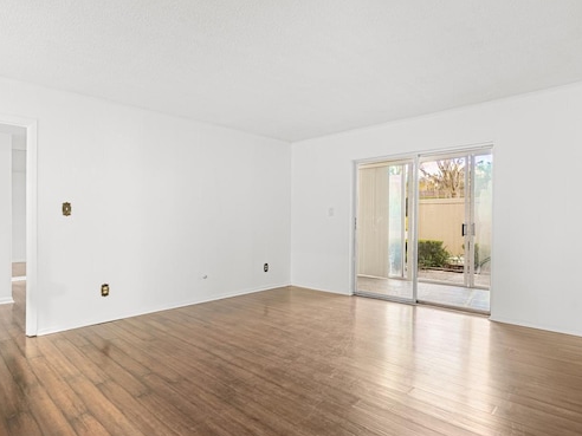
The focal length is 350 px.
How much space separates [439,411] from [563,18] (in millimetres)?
2754

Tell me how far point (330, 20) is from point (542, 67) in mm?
2207

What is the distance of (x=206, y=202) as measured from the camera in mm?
5183

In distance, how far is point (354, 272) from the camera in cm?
577

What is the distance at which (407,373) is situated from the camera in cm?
278

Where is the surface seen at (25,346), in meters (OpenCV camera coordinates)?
(-2.53, 1.23, 3.20)

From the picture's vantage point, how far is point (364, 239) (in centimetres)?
625

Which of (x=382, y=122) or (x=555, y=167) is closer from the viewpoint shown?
(x=555, y=167)

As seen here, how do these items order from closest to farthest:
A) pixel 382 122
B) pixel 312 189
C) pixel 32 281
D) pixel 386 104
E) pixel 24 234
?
pixel 32 281
pixel 386 104
pixel 382 122
pixel 312 189
pixel 24 234

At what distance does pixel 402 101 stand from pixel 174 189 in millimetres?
3113

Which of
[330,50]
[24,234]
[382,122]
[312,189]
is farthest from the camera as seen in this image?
[24,234]

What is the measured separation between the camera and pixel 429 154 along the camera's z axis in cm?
504

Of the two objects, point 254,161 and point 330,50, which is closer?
point 330,50

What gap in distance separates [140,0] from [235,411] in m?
2.67

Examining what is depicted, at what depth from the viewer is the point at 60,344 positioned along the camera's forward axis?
327 centimetres

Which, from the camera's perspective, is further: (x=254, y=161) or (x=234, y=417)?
(x=254, y=161)

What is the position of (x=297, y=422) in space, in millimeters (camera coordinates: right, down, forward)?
(35, 1220, 2067)

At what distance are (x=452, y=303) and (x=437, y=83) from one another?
302cm

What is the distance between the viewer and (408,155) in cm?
516

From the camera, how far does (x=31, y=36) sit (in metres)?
2.62

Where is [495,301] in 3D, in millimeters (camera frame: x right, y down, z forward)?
(2426, 1011, 4325)

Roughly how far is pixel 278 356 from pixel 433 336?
170 centimetres

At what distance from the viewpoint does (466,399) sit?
2387 millimetres
